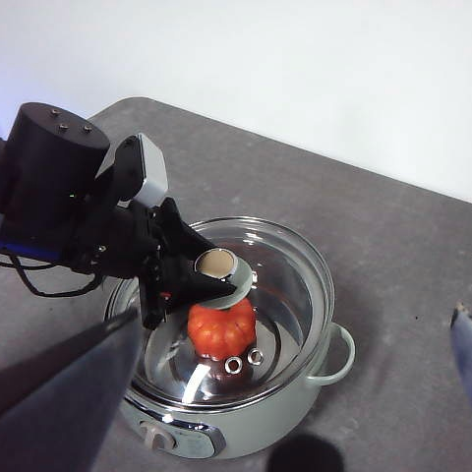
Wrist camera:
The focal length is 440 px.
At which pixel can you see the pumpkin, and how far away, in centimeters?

(222, 329), 48.7 centimetres

